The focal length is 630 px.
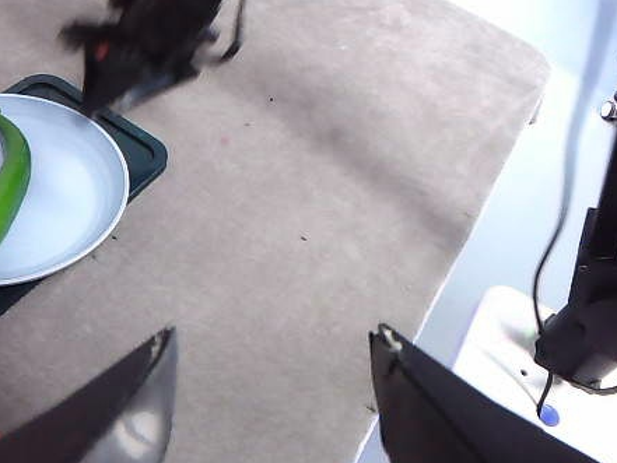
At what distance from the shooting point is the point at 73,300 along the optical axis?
0.480 meters

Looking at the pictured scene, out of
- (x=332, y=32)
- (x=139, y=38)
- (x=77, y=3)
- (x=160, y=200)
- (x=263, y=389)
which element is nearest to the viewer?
(x=139, y=38)

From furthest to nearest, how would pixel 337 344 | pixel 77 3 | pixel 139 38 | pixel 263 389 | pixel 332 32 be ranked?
pixel 332 32 > pixel 77 3 > pixel 337 344 > pixel 263 389 > pixel 139 38

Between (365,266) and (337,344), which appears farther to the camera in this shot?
(365,266)

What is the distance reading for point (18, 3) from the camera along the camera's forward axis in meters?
0.668

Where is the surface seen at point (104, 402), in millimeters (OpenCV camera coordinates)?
(-31, 26, 96)

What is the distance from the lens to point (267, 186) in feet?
1.991

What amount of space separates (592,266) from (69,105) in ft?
1.562

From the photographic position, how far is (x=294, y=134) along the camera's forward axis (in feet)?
2.171

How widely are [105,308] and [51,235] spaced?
78mm

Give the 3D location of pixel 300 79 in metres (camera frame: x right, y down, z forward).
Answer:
(-0.010, -0.174, 0.722)

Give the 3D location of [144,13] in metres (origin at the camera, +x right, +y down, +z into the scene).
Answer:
(-0.112, -0.150, 0.430)

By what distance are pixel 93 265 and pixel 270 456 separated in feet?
0.668

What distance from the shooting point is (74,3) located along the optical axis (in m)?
0.693

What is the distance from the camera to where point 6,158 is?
1.693ft

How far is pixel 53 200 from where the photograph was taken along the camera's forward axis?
0.524 metres

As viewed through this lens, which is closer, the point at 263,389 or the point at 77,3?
the point at 263,389

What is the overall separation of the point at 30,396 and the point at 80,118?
25.7 cm

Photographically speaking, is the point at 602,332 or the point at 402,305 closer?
the point at 602,332

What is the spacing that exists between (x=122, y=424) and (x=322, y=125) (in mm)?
606

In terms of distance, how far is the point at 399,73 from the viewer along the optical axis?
77.9 centimetres

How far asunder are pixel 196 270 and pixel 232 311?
0.155 ft

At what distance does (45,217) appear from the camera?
0.512 metres
